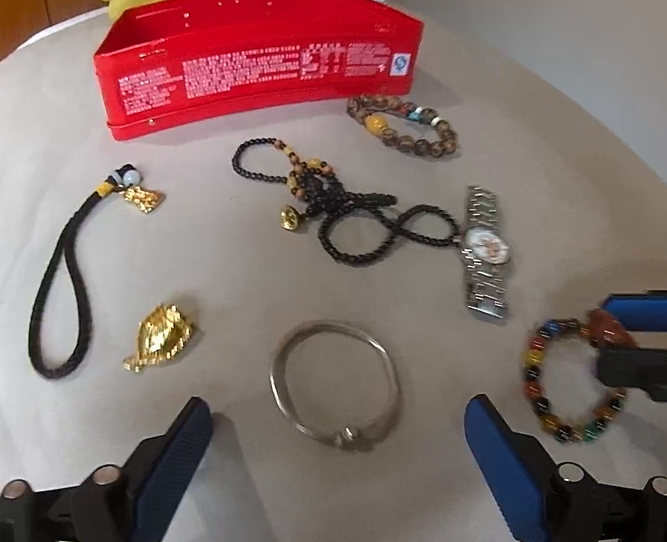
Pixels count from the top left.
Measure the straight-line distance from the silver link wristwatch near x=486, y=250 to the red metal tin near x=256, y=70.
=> 187 mm
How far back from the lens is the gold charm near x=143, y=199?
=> 172 mm
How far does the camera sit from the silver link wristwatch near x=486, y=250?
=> 167 mm
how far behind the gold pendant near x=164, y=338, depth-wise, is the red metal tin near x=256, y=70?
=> 93 mm
